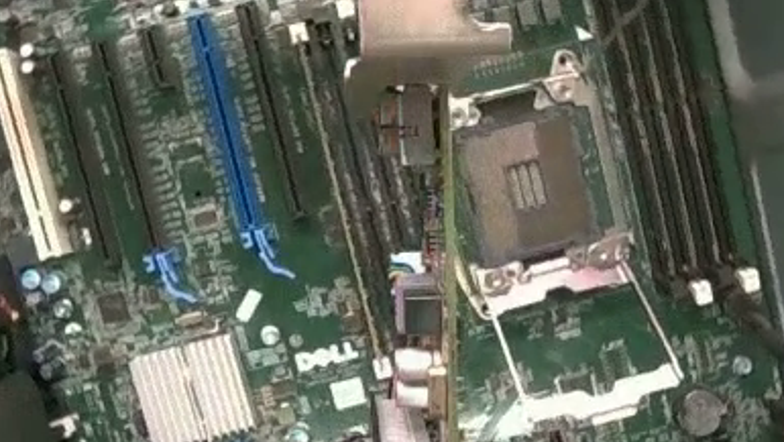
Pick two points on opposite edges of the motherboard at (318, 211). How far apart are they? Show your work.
Real span ≈ 30.5 cm
Endpoints: (22, 298), (722, 95)
Apparent span = √((722 − 22)² + (298 − 95)²) = 729 px
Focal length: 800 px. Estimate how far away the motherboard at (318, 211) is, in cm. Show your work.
Distance from the camera = focal length × real span ÷ apparent span = 800 × 30.5 ÷ 729 = 33.5 cm
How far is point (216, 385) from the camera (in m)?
0.334
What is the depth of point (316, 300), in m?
0.341
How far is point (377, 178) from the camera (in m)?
0.336
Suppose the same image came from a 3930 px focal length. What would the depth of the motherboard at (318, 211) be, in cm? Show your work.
Distance from the camera = focal length × real span ÷ apparent span = 3930 × 30.5 ÷ 729 = 164.4 cm
